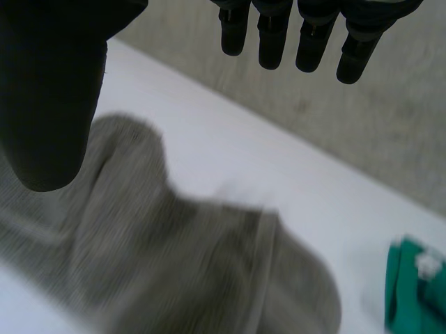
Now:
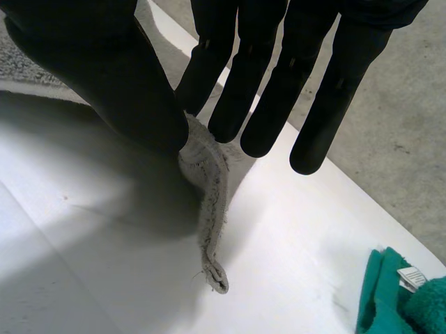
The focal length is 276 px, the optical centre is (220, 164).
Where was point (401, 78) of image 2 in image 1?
[384, 74]
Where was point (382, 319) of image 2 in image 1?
[404, 312]
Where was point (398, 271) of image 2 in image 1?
[416, 259]
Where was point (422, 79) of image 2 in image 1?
[403, 71]
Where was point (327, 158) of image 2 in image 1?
[334, 159]
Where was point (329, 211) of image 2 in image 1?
[344, 215]
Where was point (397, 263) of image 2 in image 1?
[414, 252]
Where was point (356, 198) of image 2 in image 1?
[368, 192]
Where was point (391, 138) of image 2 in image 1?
[388, 128]
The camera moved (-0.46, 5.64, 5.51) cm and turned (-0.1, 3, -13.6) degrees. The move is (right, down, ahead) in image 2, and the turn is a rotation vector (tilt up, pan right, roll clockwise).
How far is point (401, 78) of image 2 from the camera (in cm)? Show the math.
In image 1: (384, 74)
Lens distortion: small
With the camera's turn undone = (384, 74) rotated by (0.1, -3, 13.6) degrees = (381, 114)
Parallax in y = 114 − 78 = 36 px
Pixels from centre = 114 − 164 = -50 px
Depth = (focal length × move down − pixels from centre × move ahead) / parallax = (276 × 5.64 − (-50) × 5.51) / 36 = (1556.64 − (-275.5)) / 36 = 1832.14 / 36 = 50.9 cm
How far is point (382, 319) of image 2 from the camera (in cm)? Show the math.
In image 1: (404, 312)
Lens distortion: small
With the camera's turn undone = (404, 312) rotated by (0.1, -3, 13.6) degrees = (346, 343)
Parallax in x = 346 − 382 = -36 px
Pixels from centre = 346 − 220 = 126 px
Depth = (focal length × move right − pixels from centre × move ahead) / parallax = (276 × (-0.46) − 126 × 5.51) / (-36) = (-126.96 − 694.26) / (-36) = -821.22 / (-36) = 22.8 cm
